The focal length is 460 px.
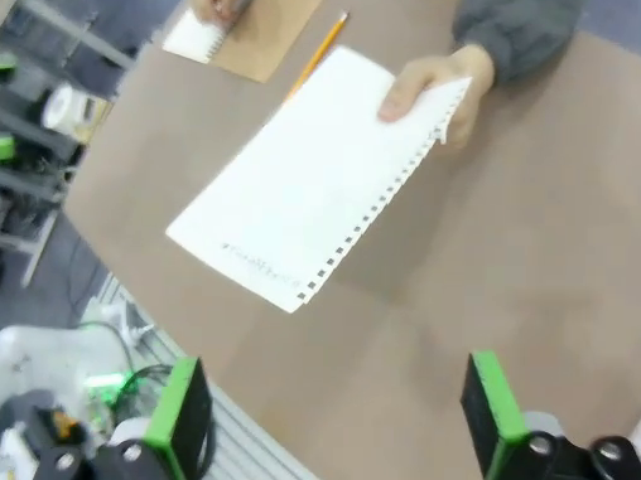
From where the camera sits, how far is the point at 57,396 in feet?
2.31

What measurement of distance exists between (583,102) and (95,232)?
28.87 inches

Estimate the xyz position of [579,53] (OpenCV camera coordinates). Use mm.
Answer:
(288, -210, 427)

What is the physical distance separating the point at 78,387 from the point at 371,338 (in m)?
0.56

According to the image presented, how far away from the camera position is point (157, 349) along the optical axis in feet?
2.58

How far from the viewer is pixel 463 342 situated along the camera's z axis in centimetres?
42.6

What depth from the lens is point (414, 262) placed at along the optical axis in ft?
1.53

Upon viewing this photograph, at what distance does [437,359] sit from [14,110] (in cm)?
220.6

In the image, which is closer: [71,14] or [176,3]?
[176,3]

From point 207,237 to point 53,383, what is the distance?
579 millimetres

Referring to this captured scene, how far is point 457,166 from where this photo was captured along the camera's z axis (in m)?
0.47

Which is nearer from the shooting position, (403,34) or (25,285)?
(403,34)

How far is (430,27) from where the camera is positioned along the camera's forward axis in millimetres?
517

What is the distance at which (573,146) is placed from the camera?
0.41 meters

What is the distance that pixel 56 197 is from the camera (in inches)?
84.66

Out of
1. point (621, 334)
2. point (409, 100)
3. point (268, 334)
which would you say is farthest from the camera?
point (268, 334)

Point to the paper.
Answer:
[318,175]

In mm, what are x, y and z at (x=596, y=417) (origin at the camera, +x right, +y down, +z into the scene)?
(255, 168, 351)
